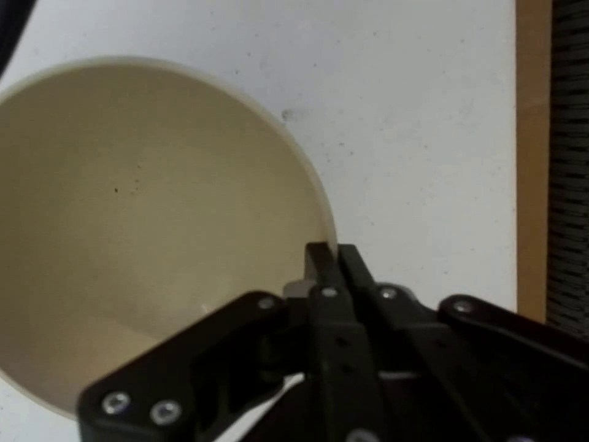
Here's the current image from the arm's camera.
tan bowl (x, y): (138,214)
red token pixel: Not visible.
